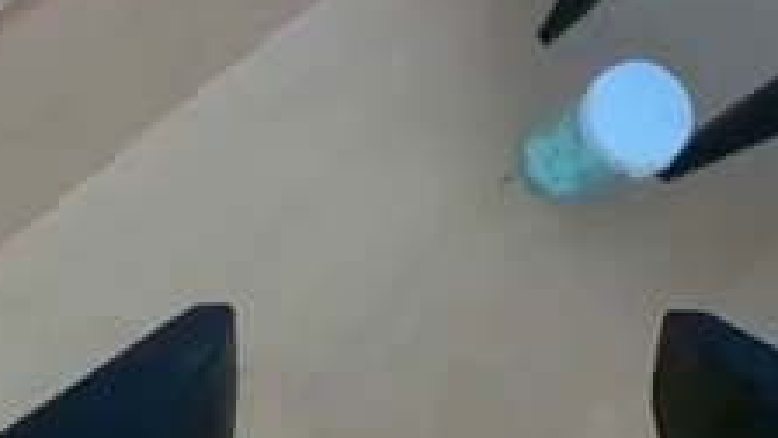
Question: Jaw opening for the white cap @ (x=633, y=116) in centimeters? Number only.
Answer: 2.6

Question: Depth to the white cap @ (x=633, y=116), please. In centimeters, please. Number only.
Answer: 27.1

